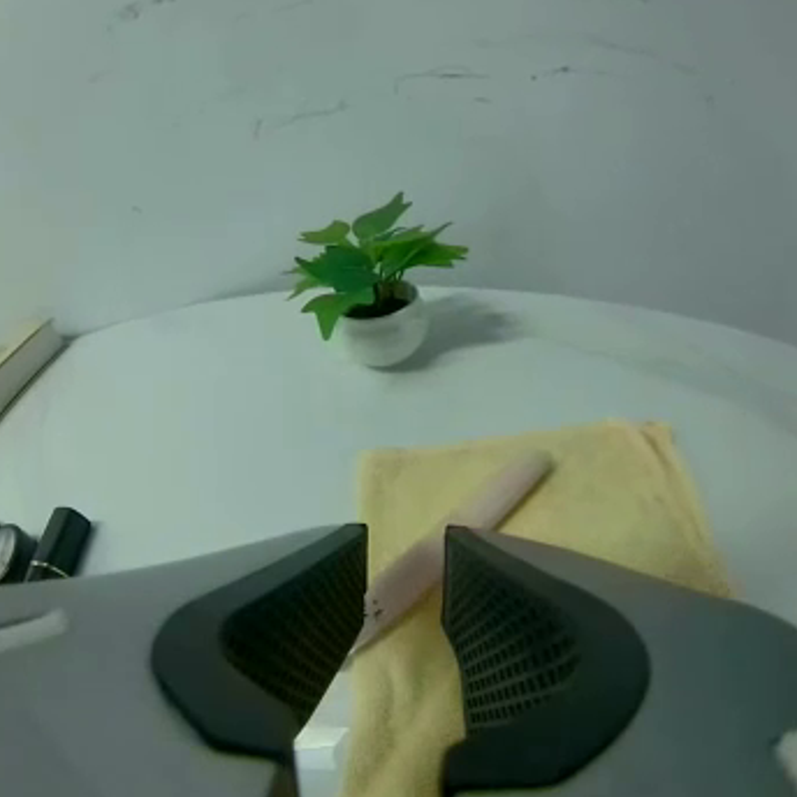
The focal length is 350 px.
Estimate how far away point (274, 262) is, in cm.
35.8
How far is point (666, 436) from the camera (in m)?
0.155
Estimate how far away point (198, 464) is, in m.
0.190
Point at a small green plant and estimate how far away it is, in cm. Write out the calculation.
Position in the image: (362, 262)
Edges: (293, 295), (440, 233)
Apparent size = sqrt((440 - 293)^2 + (295 - 233)^2) = 160 px
True size ≈ 9.2 cm
Depth = focal length * true size / apparent size = 350 * 9.2 / 160 = 20.1 cm
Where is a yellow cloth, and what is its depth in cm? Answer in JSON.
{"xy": [615, 496], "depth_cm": 13.6}
